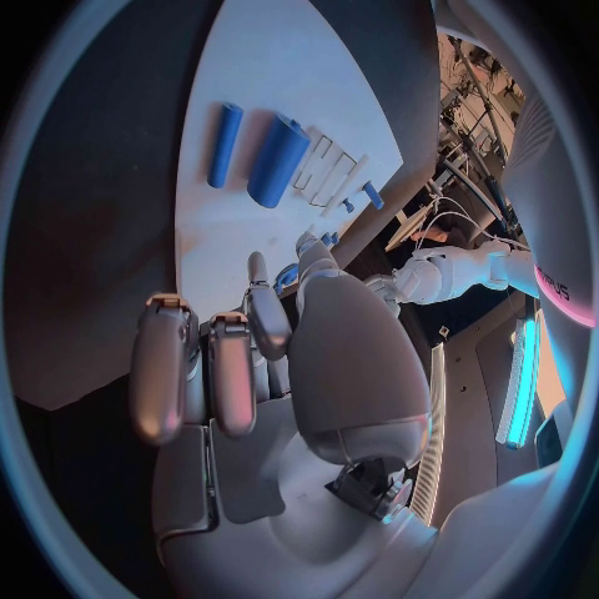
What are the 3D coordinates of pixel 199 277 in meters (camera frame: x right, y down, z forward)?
(-0.129, -0.022, 0.205)

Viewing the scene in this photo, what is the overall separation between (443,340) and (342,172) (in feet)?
11.108

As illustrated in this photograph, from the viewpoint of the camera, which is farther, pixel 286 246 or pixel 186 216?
pixel 286 246

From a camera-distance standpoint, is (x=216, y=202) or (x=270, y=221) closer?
(x=216, y=202)

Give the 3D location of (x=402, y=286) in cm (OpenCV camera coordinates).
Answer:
(25.9, -2.3, 35.6)

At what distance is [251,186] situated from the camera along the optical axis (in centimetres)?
13.2

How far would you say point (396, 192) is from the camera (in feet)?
1.325

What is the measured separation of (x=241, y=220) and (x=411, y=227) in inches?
71.28

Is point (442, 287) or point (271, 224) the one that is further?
point (442, 287)

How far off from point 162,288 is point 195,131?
0.515 ft

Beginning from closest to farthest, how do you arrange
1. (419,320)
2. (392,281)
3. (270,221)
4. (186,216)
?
(186,216)
(270,221)
(392,281)
(419,320)

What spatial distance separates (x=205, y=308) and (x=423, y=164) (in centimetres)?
63.2

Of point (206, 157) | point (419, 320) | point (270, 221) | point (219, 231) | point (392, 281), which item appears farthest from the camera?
point (419, 320)

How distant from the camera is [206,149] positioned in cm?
9.4

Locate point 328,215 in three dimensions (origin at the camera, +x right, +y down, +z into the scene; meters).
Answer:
(0.060, -0.119, 0.283)

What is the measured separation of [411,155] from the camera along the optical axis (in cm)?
27.0

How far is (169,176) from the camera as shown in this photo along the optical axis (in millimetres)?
93

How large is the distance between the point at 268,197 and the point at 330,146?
80mm

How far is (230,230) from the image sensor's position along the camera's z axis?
0.178 metres

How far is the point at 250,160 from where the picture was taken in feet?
0.409

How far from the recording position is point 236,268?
24.8 cm

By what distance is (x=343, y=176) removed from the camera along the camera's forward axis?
0.617 ft

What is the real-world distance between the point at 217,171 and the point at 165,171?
41 millimetres
